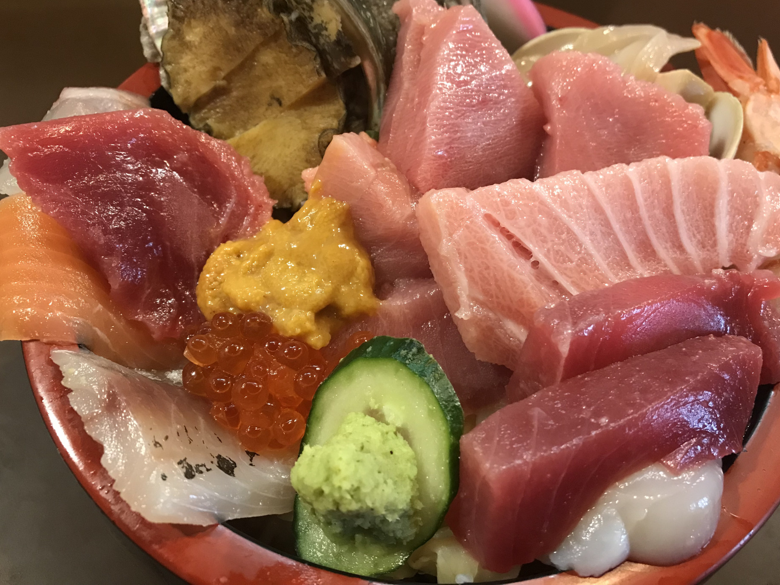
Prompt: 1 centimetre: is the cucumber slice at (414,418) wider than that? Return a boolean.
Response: true

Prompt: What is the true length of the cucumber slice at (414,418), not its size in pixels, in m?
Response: approx. 0.044 metres

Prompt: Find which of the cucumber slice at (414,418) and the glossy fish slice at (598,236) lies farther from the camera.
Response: the glossy fish slice

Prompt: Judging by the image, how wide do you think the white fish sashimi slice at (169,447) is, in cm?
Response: approx. 2.4 centimetres

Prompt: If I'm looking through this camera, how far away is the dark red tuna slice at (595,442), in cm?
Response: approx. 13.3 centimetres

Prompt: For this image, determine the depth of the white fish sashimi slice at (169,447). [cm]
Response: approx. 14.6 centimetres

